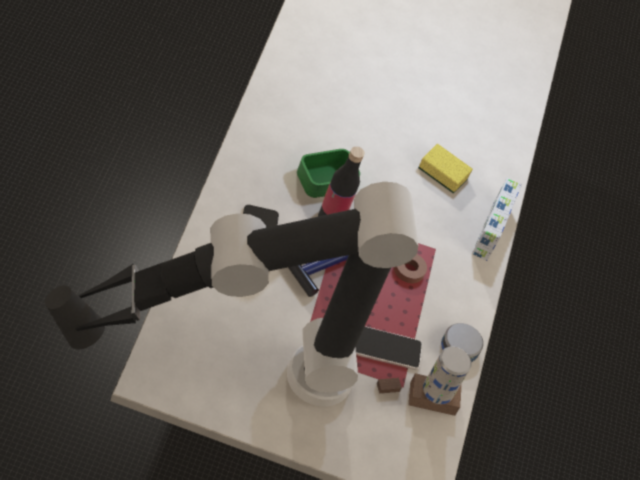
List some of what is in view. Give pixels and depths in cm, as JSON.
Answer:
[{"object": "tray", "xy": [320, 170], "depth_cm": 331.0}, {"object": "box", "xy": [496, 219], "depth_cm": 323.4}]

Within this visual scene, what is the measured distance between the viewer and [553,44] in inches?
147.57

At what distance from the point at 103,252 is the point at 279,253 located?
1.36m

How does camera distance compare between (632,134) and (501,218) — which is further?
(632,134)

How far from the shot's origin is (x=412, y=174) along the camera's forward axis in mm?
3373

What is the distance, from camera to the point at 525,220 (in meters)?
4.28

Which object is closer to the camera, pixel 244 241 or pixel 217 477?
pixel 244 241

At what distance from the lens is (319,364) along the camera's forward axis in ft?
9.35

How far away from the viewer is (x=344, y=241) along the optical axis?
2564 mm

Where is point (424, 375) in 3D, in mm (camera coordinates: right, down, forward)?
(213, 276, 3007)

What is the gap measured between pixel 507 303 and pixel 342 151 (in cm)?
98.2

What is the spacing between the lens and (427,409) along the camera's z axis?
3.00 m

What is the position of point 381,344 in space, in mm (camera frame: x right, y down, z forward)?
(128, 217, 3061)

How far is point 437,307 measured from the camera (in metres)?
3.16

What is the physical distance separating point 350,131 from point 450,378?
75.5cm

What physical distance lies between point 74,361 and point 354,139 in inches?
35.69

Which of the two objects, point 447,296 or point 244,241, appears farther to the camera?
point 447,296

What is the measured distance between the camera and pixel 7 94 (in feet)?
13.46
